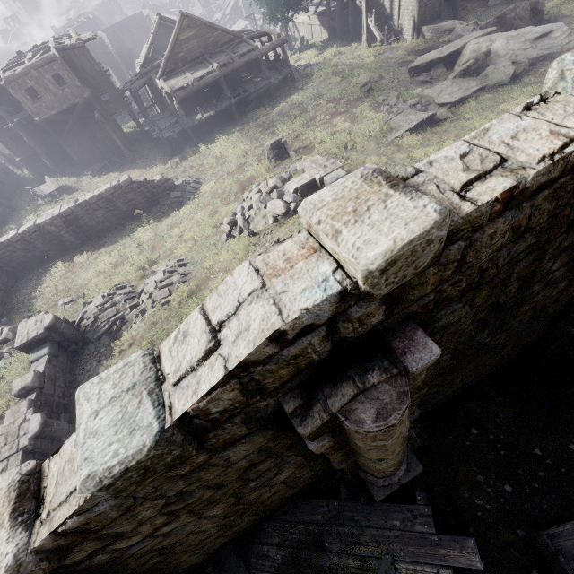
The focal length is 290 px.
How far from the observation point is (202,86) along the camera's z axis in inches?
971

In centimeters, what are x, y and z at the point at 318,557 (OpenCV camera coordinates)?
(57, 484, 514)

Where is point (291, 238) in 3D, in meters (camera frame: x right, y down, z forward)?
(0.04, -0.35, 2.08)

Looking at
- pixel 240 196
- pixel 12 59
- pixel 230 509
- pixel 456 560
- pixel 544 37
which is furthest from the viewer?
pixel 12 59

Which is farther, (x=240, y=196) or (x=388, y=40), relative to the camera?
(x=388, y=40)

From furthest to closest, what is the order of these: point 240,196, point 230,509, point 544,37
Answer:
point 544,37, point 240,196, point 230,509

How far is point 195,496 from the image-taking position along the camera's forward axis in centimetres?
296

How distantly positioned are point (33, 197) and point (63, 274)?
16.2 metres

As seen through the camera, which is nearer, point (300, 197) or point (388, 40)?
point (300, 197)

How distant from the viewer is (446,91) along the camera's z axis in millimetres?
17812

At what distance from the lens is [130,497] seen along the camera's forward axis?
88.7 inches

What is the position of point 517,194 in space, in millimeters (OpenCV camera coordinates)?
(1546, -624, 1929)

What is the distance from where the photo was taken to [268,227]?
513 inches

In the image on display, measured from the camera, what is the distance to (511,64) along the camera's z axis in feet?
54.0

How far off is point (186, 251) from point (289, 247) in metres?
14.1

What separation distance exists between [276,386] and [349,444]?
5.75 feet

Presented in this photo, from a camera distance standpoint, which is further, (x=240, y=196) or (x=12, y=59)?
(x=12, y=59)

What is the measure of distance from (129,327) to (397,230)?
1394 centimetres

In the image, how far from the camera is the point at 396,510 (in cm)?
525

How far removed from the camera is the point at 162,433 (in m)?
1.81

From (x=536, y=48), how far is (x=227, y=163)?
20999 millimetres

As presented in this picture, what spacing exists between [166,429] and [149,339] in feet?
36.4

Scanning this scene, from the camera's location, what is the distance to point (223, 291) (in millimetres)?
2049
